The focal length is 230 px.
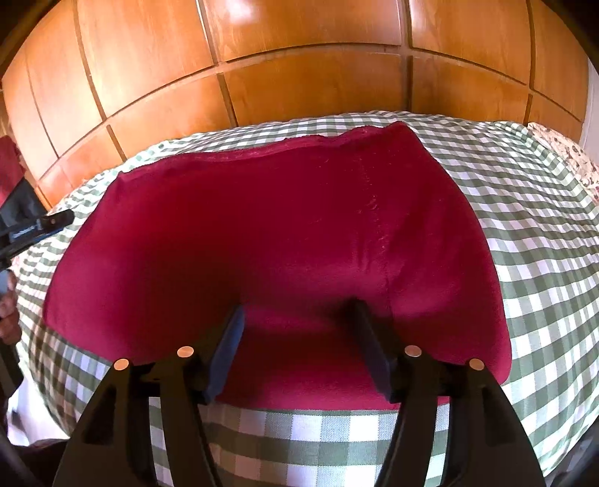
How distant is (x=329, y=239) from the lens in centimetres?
14.3

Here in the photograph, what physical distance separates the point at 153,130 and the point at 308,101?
409 millimetres

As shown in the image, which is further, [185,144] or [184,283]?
[185,144]

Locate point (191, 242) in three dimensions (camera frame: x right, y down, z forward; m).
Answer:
(-0.081, -0.004, 0.161)

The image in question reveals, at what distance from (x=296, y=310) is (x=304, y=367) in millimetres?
32

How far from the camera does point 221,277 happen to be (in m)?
0.14

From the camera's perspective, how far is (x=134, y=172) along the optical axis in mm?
259

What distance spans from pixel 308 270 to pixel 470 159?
28.1 centimetres

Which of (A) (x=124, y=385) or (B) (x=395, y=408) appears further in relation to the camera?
(B) (x=395, y=408)

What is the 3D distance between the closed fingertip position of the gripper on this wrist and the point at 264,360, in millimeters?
35

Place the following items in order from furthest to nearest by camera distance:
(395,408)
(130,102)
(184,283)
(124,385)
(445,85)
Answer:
(130,102) → (445,85) → (184,283) → (395,408) → (124,385)

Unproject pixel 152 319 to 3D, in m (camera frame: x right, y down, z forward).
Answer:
(-0.096, 0.046, 0.125)

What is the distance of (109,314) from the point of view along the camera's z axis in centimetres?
12.9

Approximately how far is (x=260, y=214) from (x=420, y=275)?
0.12m

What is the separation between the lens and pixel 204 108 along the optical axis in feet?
1.40

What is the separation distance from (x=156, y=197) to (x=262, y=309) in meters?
0.19

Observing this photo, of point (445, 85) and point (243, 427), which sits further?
point (445, 85)

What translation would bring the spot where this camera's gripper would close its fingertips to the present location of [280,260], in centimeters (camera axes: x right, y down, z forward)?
(-1.2, -2.9, 1.0)

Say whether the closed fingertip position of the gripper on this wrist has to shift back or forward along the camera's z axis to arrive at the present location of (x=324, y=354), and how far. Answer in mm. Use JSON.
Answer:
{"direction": "back", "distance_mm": 23}

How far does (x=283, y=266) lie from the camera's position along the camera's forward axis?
137 mm

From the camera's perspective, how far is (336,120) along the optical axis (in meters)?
0.33

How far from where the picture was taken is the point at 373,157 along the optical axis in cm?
19.3

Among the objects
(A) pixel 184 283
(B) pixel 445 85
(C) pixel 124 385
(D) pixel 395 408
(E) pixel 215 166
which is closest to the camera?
(C) pixel 124 385

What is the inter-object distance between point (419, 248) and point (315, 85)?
41.8 centimetres

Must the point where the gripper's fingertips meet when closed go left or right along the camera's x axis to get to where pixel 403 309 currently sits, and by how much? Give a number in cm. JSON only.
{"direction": "right", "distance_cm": 5.5}

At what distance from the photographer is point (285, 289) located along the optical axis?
12.9 cm

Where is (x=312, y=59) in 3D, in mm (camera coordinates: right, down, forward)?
(25, -369, 338)
